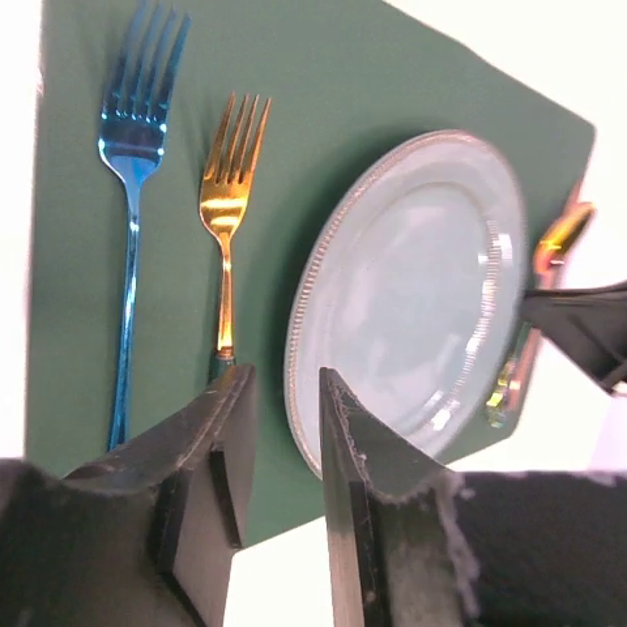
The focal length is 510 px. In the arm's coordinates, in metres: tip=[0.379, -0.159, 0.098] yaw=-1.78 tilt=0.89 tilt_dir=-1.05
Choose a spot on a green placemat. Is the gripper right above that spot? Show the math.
Green placemat: at (359, 79)
Spot straight below the gripper: (151, 304)
Offset right in the image ≈ 0.117 m
Offset up in the image ≈ 0.091 m
Image right, in the arm's axes = (cos(yaw), sin(yaw)) = (cos(-1.78), sin(-1.78)) = (-0.208, -0.978)
Image up, in the arm's axes = (-sin(yaw), cos(yaw)) = (0.978, -0.208)
Move = offset right × image right + offset up × image up = 0.117 × (-0.208, -0.978) + 0.091 × (0.978, -0.208) = (0.065, -0.133) m
New position = tip + move = (0.379, -0.159) + (0.065, -0.133) = (0.444, -0.292) m
Length of the move = √(0.065² + (-0.133)²) = 0.148 m
Lined up (within 0.02 m)? 0.148 ≥ 0.02, so no
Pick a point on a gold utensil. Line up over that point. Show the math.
Gold utensil: at (233, 163)
Spot straight below the gripper: (151, 304)
Offset right in the image ≈ 0.040 m
Offset up in the image ≈ 0.054 m
Image right, in the arm's axes = (cos(yaw), sin(yaw)) = (cos(-1.78), sin(-1.78)) = (-0.208, -0.978)
Image up, in the arm's axes = (-sin(yaw), cos(yaw)) = (0.978, -0.208)
Move = offset right × image right + offset up × image up = 0.040 × (-0.208, -0.978) + 0.054 × (0.978, -0.208) = (0.044, -0.050) m
New position = tip + move = (0.379, -0.159) + (0.044, -0.050) = (0.423, -0.209) m
Length of the move = √(0.044² + (-0.050)²) = 0.067 m
Lined up before the move (within 0.02 m)? 0.067 ≥ 0.02, so no
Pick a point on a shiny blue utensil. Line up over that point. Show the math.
Shiny blue utensil: at (139, 90)
Spot straight below the gripper: (151, 304)
Offset right in the image ≈ 0.001 m
Offset up in the image ≈ 0.081 m
Image right, in the arm's axes = (cos(yaw), sin(yaw)) = (cos(-1.78), sin(-1.78)) = (-0.208, -0.978)
Image up, in the arm's axes = (-sin(yaw), cos(yaw)) = (0.978, -0.208)
Move = offset right × image right + offset up × image up = 0.001 × (-0.208, -0.978) + 0.081 × (0.978, -0.208) = (0.079, -0.018) m
New position = tip + move = (0.379, -0.159) + (0.079, -0.018) = (0.458, -0.177) m
Length of the move = √(0.079² + (-0.018)²) = 0.081 m
Lined up before the move (within 0.02 m)? 0.081 ≥ 0.02, so no
